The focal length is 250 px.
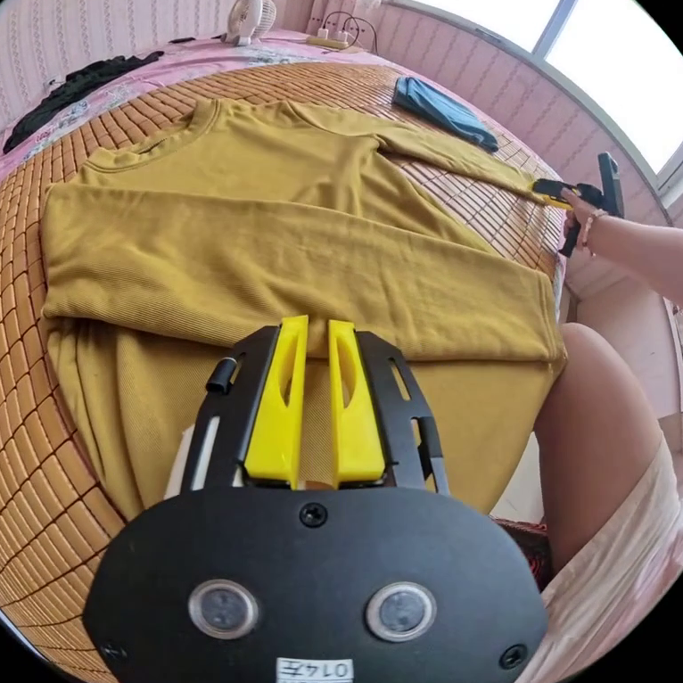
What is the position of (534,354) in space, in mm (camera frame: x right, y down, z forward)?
(235, 20, 258)

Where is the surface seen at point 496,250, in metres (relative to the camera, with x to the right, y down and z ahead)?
(0.233, -0.129, 0.321)

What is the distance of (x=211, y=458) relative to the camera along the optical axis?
62mm

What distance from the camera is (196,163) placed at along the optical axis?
0.243m

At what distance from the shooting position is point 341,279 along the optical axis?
0.764 ft

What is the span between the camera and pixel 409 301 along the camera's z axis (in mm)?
246

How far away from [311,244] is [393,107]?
1.943 ft

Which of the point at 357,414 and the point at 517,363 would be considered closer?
the point at 357,414

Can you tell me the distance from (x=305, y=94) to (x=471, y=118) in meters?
0.520

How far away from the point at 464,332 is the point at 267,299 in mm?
199

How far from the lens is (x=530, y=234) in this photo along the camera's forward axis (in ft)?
1.310

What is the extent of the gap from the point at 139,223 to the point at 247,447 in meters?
0.276

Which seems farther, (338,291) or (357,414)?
(338,291)

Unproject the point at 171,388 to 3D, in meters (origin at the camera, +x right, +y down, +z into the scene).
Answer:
(-0.132, 0.039, 0.168)

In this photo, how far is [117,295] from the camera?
5.84 inches

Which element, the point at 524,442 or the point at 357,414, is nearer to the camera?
the point at 357,414

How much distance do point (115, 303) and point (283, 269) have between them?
0.495ft

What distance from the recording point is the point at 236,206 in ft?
0.752

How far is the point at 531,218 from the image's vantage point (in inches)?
17.00

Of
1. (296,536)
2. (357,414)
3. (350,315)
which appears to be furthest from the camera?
(350,315)

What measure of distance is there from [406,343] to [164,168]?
1.218 ft

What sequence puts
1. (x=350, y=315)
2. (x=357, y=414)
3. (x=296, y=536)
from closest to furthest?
(x=296, y=536) → (x=357, y=414) → (x=350, y=315)

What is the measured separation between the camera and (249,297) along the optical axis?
20.5 cm
